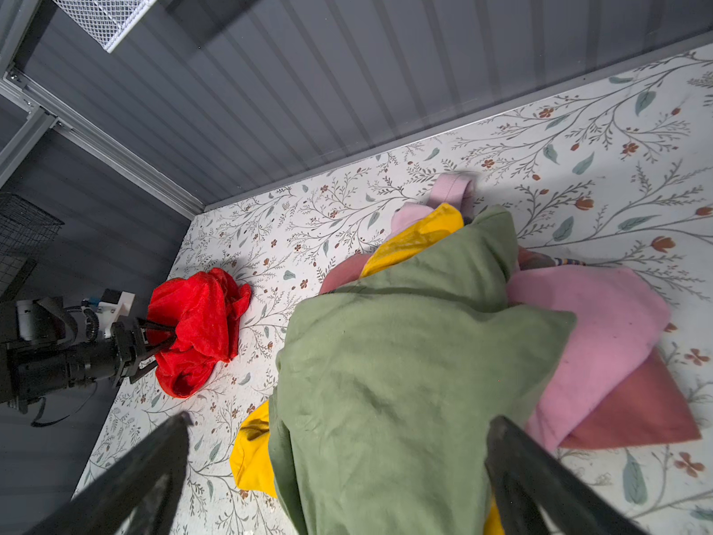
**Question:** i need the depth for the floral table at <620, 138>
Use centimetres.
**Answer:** Roughly 35 centimetres

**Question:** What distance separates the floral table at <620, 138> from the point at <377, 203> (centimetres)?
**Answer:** Roughly 31 centimetres

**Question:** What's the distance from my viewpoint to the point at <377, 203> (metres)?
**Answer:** Roughly 0.50 metres

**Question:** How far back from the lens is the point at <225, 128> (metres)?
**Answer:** Roughly 0.61 metres

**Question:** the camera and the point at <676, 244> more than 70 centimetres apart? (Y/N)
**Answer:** N

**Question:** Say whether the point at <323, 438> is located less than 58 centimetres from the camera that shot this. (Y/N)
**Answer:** Y

